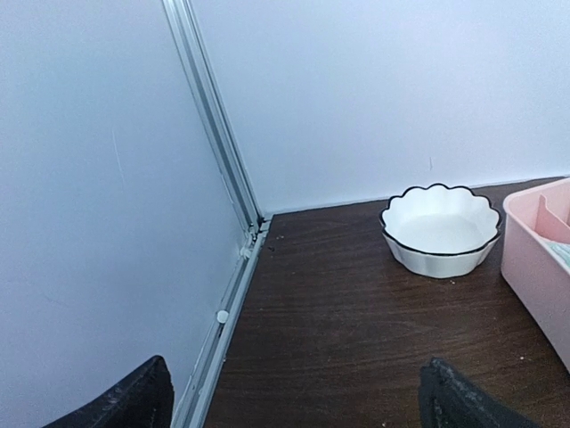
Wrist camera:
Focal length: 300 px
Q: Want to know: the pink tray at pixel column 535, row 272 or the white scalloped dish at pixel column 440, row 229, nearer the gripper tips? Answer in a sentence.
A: I'd say the pink tray.
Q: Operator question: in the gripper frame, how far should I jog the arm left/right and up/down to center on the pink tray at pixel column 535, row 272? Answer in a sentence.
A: Aligning the claw with the pink tray at pixel column 535, row 272 in gripper coordinates takes 20.1 cm right and 3.0 cm down.
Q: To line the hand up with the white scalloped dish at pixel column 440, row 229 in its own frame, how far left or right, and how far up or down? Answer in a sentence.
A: The gripper should go 17.9 cm right and 6.1 cm down.
